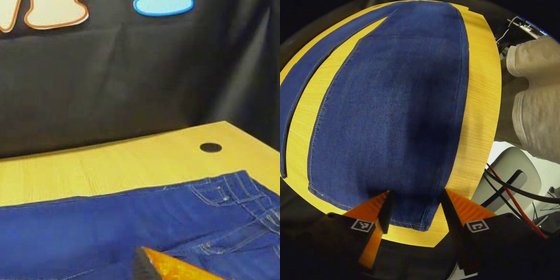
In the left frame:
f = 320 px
Weighing point (115, 205) against point (250, 116) for camera distance, the nearer is point (115, 205).
Looking through the camera, point (126, 122) is about 0.788 meters away.
From the camera's viewpoint, the farther of point (15, 116) and point (178, 137) is point (178, 137).
The distance of point (126, 122) from point (115, 205) is about 0.315 meters.
Along the camera's viewing axis, point (266, 32) is 0.874 meters out.
The camera is separated from point (87, 147) by 0.775 meters.
